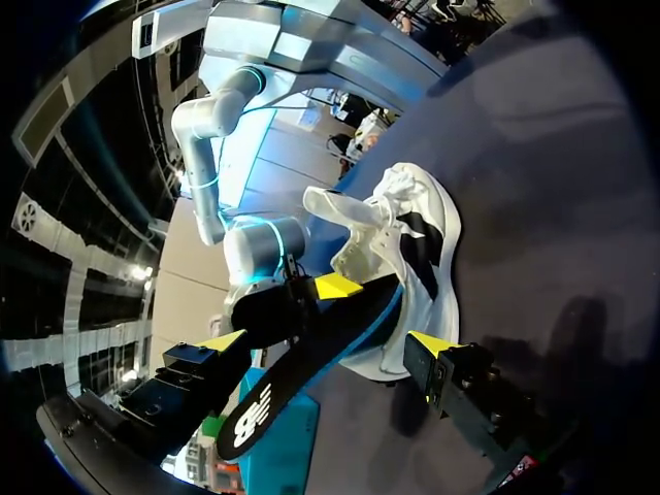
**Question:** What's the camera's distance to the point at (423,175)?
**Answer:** 246 millimetres.

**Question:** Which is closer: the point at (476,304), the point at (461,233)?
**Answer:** Pretty sure it's the point at (476,304).

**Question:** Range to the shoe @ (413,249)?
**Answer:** Its depth is about 201 millimetres.

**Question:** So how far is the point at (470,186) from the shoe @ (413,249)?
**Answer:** Around 126 millimetres, point to point.

